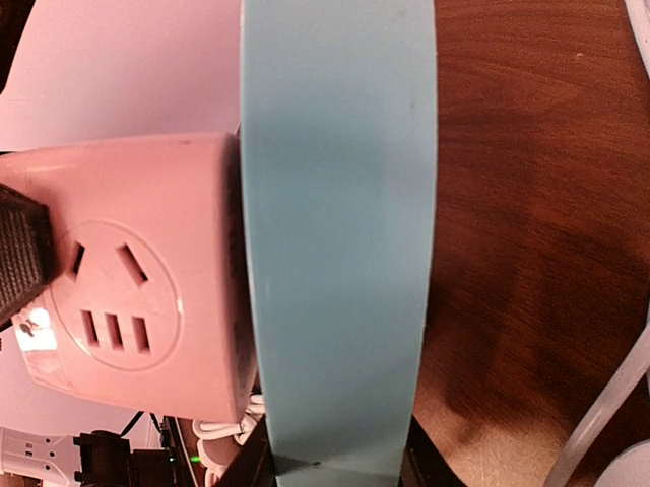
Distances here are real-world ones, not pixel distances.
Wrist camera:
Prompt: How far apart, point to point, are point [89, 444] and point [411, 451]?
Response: About 44.7cm, straight-line.

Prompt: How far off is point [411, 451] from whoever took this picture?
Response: Close to 6.7cm.

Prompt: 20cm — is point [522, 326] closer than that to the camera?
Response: yep

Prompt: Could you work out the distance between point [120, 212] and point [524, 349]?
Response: approx 12.9cm

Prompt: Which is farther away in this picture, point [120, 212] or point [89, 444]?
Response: The more distant is point [89, 444].

